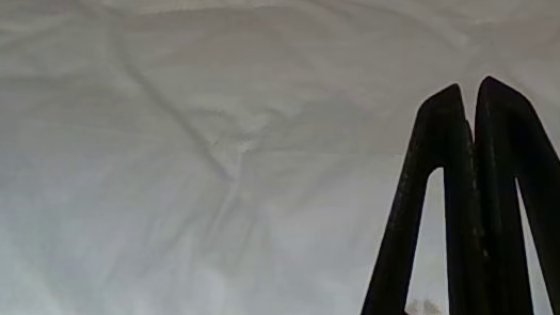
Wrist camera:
Question: Taking 0.2m as the threshold, is the surface at <83, 145> beyond it from the camera?
Answer: Yes.

Question: Give me the range from the camera to the surface at <137, 225>.
Answer: Approximately 0.469m.

Question: How far from the camera would you say the surface at <157, 199> is?
Answer: Approximately 0.479m.

Question: How much distance separates the camera from the surface at <152, 183>?
Answer: Approximately 0.489m.

Question: What's the range from the camera to the surface at <178, 309>?
Answer: Approximately 0.434m.

Question: What is the distance between the camera and the surface at <110, 6>?
Answer: Approximately 0.654m.

Question: How much distance separates the camera from the surface at <128, 287>?
Answer: Approximately 0.448m.

